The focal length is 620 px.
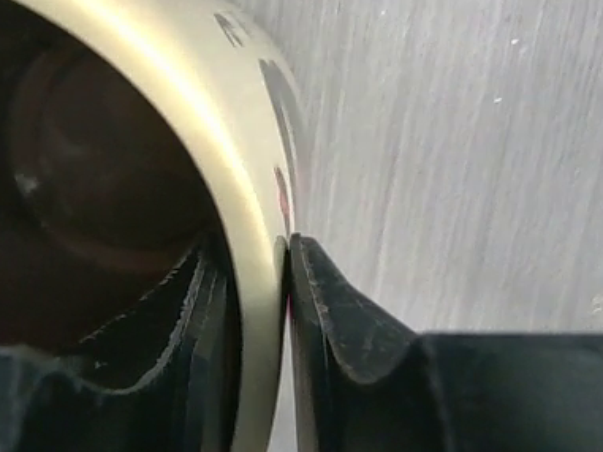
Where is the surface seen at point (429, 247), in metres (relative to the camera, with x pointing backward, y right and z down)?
(-0.392, 0.079, 0.013)

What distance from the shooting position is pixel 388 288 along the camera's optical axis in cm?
40.0

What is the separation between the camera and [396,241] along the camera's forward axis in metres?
0.39

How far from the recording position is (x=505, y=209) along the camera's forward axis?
0.39 metres

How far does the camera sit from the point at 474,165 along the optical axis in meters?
0.38

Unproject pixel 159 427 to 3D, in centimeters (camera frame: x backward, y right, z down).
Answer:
(-7.6, -1.7, 2.4)

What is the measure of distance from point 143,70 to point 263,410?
0.07 metres

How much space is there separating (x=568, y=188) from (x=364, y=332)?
0.34m

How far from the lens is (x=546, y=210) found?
15.28 inches

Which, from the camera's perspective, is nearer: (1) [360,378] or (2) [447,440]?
(2) [447,440]

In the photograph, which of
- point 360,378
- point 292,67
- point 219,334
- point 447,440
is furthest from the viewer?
point 292,67

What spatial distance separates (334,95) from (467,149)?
87 millimetres

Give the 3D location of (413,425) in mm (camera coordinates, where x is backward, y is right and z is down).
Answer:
(-49, 8, 15)

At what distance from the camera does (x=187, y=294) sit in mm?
105

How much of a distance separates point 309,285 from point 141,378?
0.05 meters

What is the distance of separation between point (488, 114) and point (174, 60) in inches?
12.04

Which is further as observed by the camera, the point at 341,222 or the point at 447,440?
the point at 341,222

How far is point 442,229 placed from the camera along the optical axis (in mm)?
390

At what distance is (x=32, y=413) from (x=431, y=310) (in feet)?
1.24

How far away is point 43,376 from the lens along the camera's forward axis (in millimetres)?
40

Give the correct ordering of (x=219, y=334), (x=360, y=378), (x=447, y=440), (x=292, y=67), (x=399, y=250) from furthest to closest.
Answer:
1. (x=399, y=250)
2. (x=292, y=67)
3. (x=219, y=334)
4. (x=360, y=378)
5. (x=447, y=440)

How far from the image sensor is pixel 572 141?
0.38m

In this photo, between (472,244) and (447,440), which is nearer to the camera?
(447,440)
